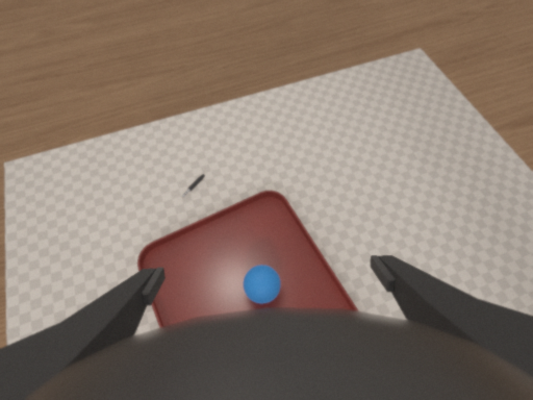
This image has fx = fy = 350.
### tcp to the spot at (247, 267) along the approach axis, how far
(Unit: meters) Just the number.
0.283

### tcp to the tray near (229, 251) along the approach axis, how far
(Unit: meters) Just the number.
0.298

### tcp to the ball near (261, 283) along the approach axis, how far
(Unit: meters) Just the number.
0.230

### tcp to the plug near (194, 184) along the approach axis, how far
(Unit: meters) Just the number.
0.366

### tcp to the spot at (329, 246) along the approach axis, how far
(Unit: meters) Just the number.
0.303

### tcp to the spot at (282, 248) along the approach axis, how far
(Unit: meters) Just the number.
0.300

